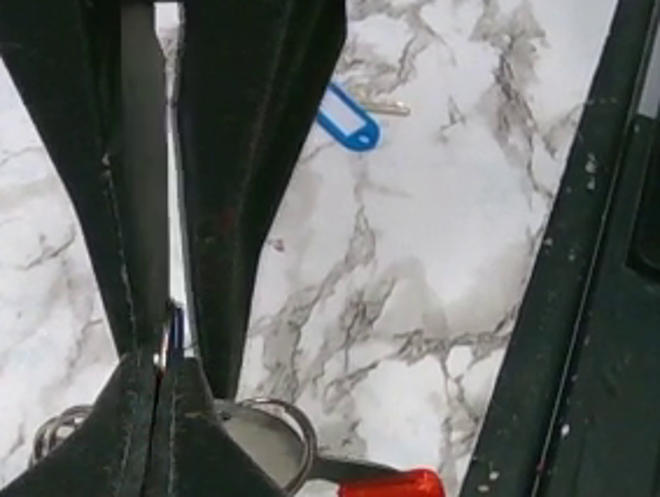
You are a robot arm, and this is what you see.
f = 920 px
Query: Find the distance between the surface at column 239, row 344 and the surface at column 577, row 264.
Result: 31.5cm
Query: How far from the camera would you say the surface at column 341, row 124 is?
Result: 45.9cm
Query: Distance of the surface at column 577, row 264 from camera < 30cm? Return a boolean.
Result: false
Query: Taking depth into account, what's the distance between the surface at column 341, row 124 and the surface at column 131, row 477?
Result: 37.8cm
